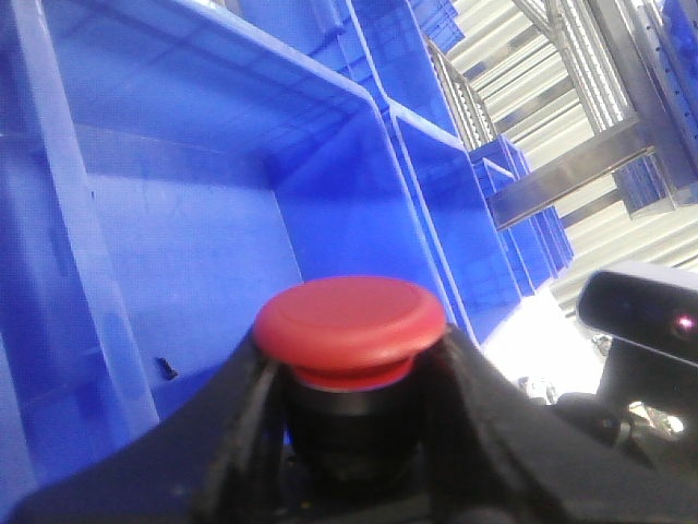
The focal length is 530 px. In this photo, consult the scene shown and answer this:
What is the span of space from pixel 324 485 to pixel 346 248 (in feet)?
1.737

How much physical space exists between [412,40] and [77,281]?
95.7cm

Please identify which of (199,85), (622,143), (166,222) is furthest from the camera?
(622,143)

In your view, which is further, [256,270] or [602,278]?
[256,270]

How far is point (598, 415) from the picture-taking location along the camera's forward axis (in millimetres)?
188

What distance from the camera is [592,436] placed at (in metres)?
0.175

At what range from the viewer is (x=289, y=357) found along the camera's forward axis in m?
0.081

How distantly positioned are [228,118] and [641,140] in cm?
71.1

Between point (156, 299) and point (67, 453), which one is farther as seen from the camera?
point (156, 299)

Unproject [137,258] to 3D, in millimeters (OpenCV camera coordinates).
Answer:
(-173, 17, 439)

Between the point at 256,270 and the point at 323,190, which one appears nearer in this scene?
the point at 256,270

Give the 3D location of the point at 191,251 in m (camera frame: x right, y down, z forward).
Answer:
(-0.147, 0.013, 0.498)

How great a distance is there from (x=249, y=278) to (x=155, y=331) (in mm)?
141

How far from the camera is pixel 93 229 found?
209 millimetres

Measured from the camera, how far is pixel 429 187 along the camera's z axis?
39.31 inches

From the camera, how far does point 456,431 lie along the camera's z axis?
75 mm

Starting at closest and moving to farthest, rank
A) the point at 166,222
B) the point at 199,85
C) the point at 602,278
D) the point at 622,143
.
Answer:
the point at 602,278 < the point at 199,85 < the point at 166,222 < the point at 622,143

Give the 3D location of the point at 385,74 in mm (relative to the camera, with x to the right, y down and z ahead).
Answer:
(71, -324, 1066)

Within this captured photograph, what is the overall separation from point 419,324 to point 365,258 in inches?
20.65

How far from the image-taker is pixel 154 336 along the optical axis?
42.7 cm

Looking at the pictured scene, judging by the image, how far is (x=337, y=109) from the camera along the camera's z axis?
23.09 inches

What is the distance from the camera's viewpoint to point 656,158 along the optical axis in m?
0.899

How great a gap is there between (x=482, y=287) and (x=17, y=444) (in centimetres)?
88.3
